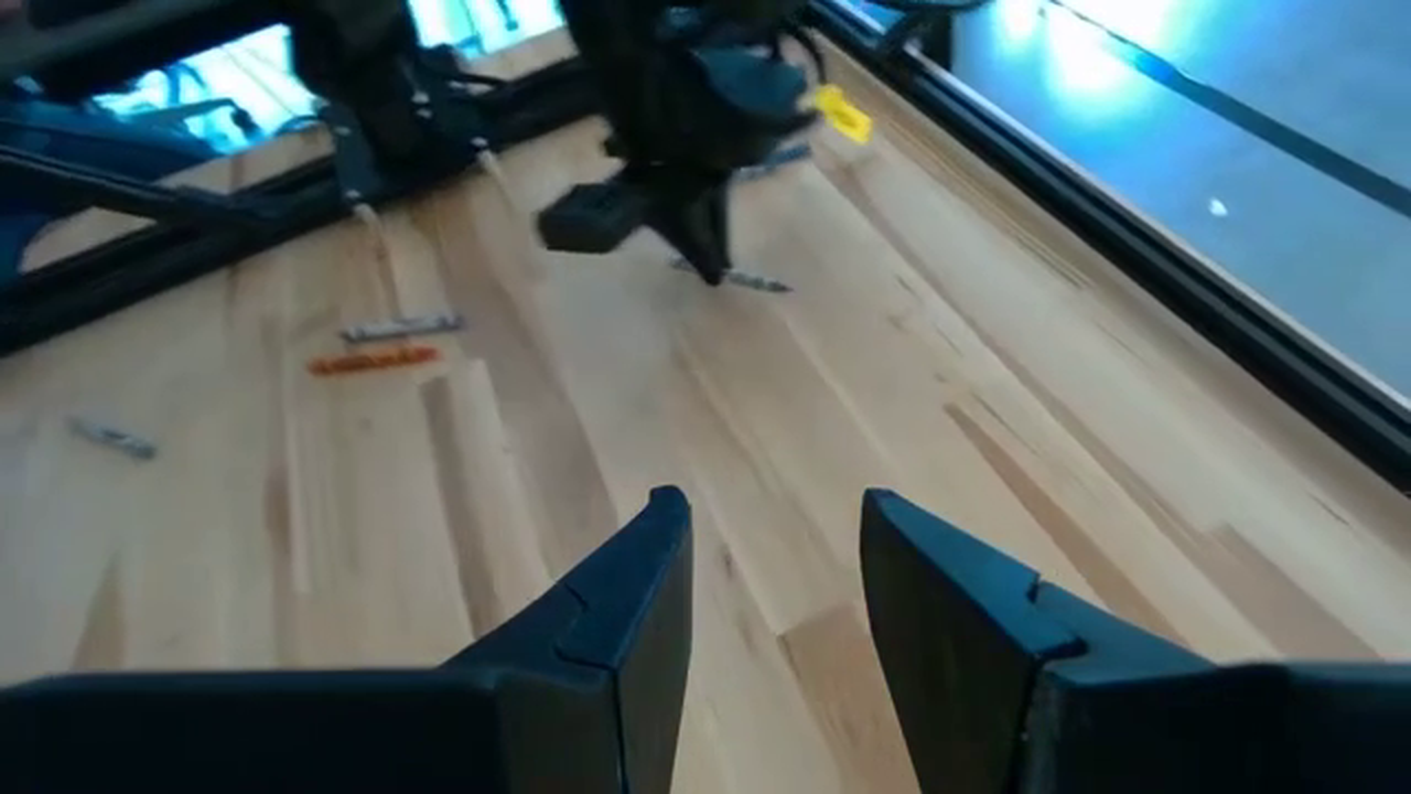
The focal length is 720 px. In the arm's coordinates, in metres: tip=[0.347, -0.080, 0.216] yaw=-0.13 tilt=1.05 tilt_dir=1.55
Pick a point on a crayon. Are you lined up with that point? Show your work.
Crayon: at (757, 281)
Spot straight below the gripper: below the image
Gap right in the image: about -0.028 m
Gap up in the image: about 0.294 m
Image right, in the arm's axes = (cos(yaw), sin(yaw)) = (cos(-0.13), sin(-0.13)) = (0.992, -0.130)
Image up, in the arm's axes = (-sin(yaw), cos(yaw)) = (0.130, 0.992)
Move = gap right * image right + gap up * image up = -0.028 * (0.992, -0.130) + 0.294 * (0.130, 0.992) = (0.010, 0.295) m
Target = tip + move = (0.347, -0.080) + (0.010, 0.295) = (0.357, 0.215) m
Length of the move = sqrt(0.010^2 + 0.295^2) = 0.295 m
Lined up (within 0.02 m)? 0.295 >= 0.02, so no
